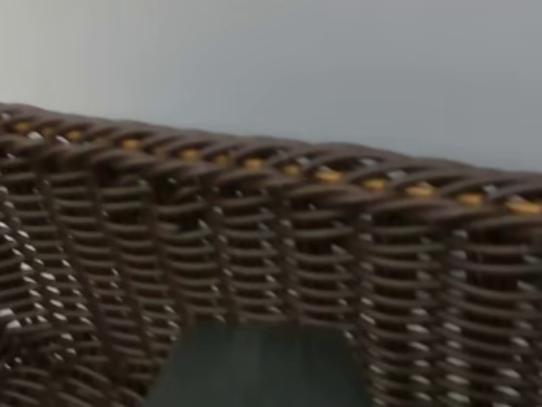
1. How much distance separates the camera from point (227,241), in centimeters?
24.9
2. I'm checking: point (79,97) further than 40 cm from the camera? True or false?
False.
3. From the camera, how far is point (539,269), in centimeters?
20.7
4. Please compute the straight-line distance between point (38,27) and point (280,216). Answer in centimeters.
12.8
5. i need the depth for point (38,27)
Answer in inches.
12.3
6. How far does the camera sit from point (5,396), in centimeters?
31.4
